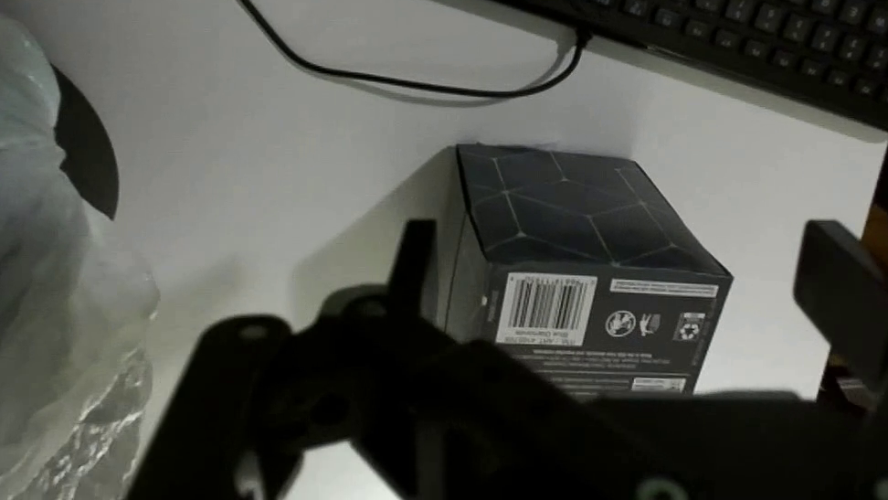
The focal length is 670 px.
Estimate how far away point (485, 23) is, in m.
0.37
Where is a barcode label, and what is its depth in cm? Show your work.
Location: (544, 297)
Opposite edges: (502, 307), (589, 312)
Apparent size = √((589 - 502)² + (312 - 307)²) = 87 px
Physical size ≈ 4.0 cm
Distance from the camera = focal length × physical size / apparent size = 670 × 4.0 / 87 = 30.8 cm
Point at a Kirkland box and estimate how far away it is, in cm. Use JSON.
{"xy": [581, 279], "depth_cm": 28.8}
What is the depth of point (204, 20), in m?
0.36
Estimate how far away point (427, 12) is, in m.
0.37
